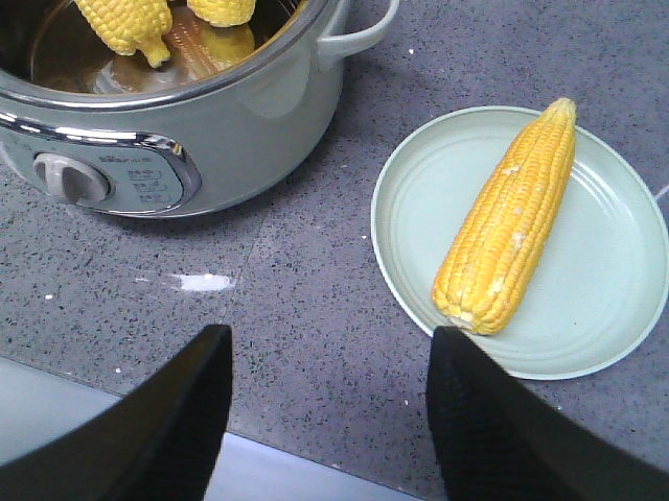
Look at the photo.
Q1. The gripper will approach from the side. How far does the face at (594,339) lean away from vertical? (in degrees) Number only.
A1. 57

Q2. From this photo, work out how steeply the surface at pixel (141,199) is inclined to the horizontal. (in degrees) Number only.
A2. 86

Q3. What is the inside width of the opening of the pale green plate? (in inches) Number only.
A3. 7.4

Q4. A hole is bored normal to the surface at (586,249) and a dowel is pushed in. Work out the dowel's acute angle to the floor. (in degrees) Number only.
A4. 82

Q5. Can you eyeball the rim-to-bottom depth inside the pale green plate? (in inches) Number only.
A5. 0.8

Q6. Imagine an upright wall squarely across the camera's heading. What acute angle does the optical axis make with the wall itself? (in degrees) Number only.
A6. 23

